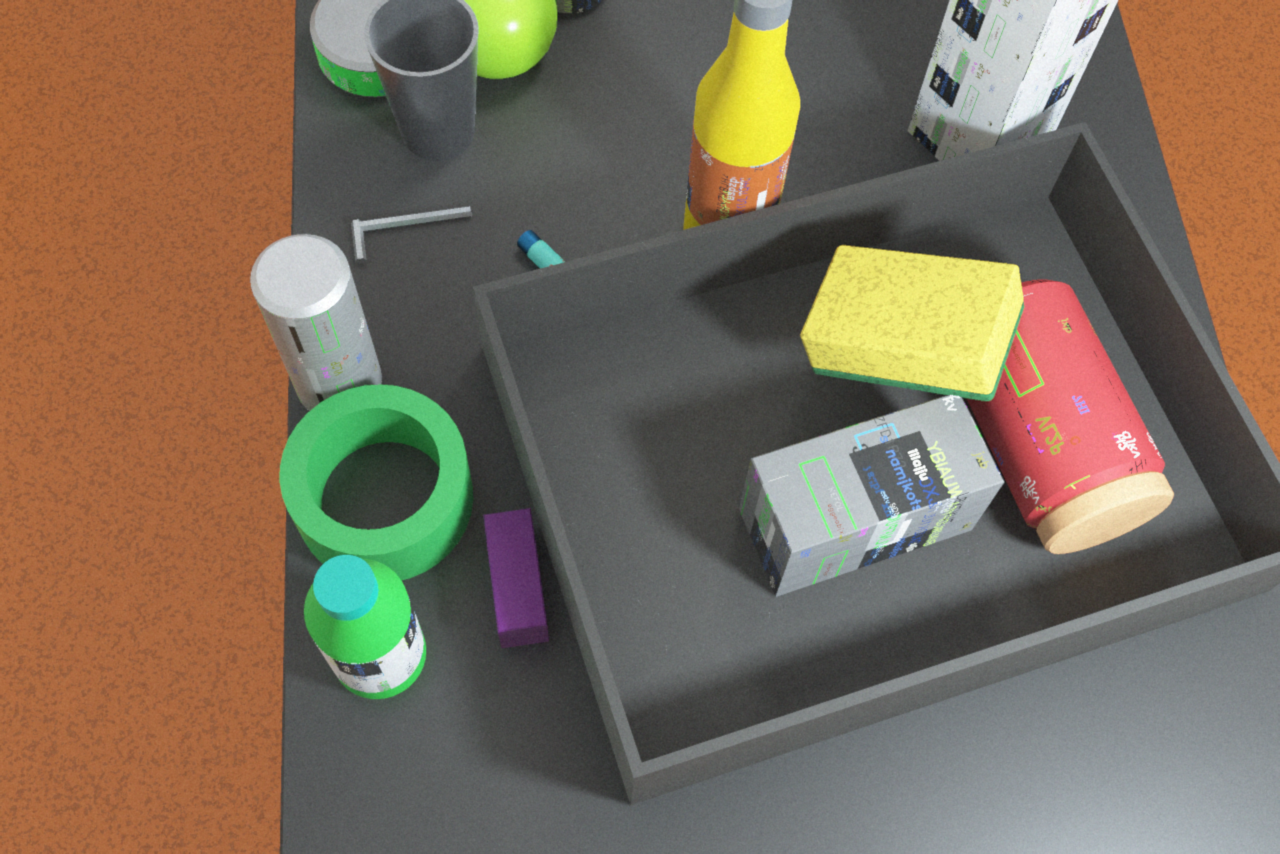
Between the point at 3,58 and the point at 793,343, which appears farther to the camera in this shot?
the point at 3,58

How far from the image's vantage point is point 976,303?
77.9 cm

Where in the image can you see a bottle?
(743, 119)

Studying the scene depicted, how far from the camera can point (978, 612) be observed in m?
0.82

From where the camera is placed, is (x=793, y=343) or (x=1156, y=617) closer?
(x=1156, y=617)

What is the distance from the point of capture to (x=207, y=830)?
1604mm

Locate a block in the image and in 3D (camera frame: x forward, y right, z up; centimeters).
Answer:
(515, 578), at (79.3, -7.0, -8.6)

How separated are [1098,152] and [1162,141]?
1291 mm

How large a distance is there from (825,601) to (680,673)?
3.78 inches

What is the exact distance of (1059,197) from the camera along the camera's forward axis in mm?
934

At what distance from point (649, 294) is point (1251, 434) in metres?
0.36

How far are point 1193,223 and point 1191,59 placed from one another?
0.975 feet

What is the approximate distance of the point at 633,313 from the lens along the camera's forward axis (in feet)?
2.96

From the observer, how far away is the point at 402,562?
31.51 inches

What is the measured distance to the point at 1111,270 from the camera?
0.90 metres

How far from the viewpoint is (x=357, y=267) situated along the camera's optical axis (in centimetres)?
91.5

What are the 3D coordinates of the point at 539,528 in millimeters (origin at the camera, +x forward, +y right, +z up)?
(841, -60, -61)

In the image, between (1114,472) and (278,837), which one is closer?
(1114,472)

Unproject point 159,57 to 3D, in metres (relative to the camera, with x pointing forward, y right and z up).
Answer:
(2.069, -0.707, 0.544)
